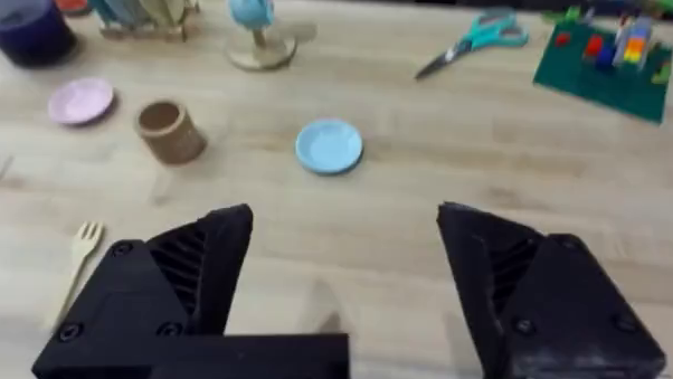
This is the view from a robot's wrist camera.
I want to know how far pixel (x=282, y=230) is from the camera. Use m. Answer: approximately 0.440 meters
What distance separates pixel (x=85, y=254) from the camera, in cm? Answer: approximately 42.9 centimeters
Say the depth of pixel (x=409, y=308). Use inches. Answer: approximately 15.5 inches
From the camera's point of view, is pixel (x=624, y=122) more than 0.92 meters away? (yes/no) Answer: no
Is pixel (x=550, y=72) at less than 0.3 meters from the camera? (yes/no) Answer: no
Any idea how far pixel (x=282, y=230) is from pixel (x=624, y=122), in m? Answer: approximately 0.447 meters
